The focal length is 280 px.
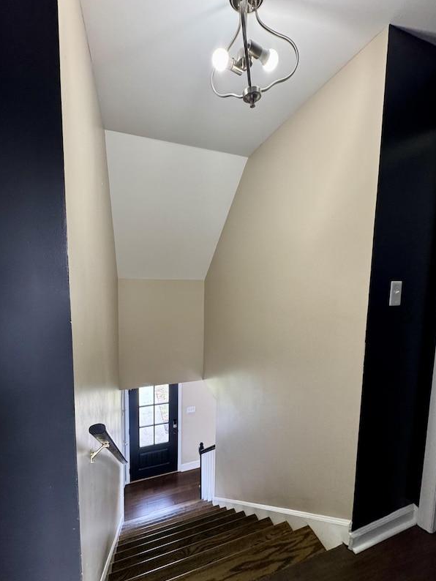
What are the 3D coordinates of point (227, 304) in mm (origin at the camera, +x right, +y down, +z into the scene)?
(101, 139, 2783)

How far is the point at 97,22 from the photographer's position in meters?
1.14

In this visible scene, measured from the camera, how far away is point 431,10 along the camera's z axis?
1.04m

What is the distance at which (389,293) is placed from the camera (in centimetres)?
121

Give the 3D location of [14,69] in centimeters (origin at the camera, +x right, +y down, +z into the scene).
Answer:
(-52, -57, 73)

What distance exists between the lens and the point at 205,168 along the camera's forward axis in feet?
7.55

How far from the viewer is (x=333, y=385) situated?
1.37 metres

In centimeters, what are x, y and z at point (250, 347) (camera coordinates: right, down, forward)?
(27, 47, 229)

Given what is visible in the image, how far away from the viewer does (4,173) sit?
73 cm

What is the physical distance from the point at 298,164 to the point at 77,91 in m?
1.17

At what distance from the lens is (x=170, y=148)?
83.5 inches

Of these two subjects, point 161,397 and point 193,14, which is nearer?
point 193,14

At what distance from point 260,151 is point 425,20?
3.69ft

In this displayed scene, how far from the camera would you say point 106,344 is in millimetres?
1965

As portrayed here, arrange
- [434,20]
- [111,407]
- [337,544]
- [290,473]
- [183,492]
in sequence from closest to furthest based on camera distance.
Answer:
[434,20], [337,544], [290,473], [111,407], [183,492]

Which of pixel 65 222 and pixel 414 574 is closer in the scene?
pixel 65 222

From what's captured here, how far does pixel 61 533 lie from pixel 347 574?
46.8 inches

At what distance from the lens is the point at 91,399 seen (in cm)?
124

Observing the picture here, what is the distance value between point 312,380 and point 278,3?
1653 mm

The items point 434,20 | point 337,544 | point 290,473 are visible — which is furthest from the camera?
point 290,473

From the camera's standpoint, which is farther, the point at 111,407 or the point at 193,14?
the point at 111,407

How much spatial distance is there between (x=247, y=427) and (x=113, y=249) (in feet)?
6.52

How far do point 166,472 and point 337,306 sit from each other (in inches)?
203
